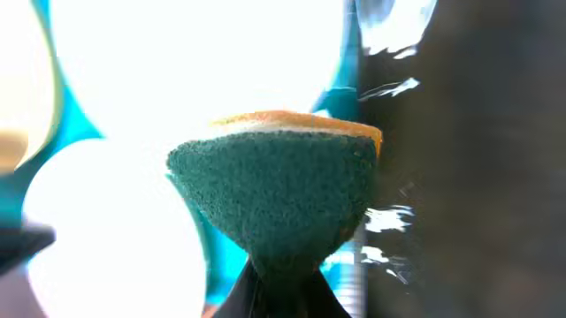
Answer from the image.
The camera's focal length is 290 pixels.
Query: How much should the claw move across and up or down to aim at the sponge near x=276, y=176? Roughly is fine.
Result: 0 cm to the left, 4 cm up
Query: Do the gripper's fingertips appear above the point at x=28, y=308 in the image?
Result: yes
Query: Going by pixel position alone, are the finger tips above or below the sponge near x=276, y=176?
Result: below
